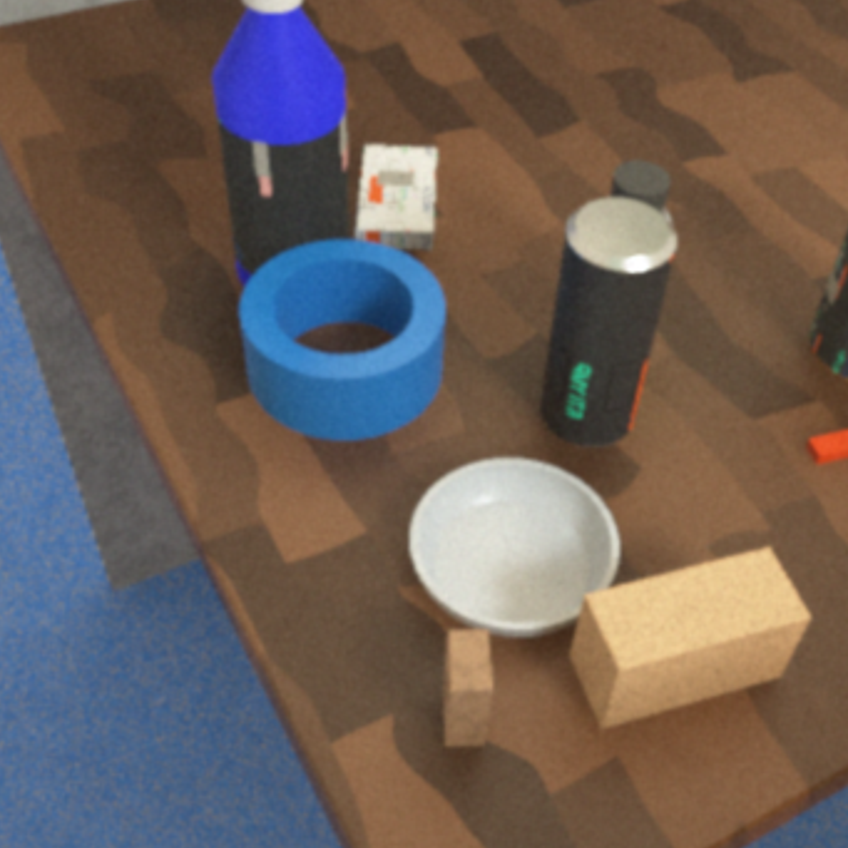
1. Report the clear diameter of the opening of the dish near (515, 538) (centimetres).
around 9.5cm
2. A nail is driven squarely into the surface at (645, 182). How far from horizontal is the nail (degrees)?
around 88°
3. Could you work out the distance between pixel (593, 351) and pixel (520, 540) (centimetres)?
around 10.2cm
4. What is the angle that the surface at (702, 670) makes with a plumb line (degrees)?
around 0°
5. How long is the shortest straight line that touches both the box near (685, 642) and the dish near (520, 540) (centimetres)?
around 0.8cm
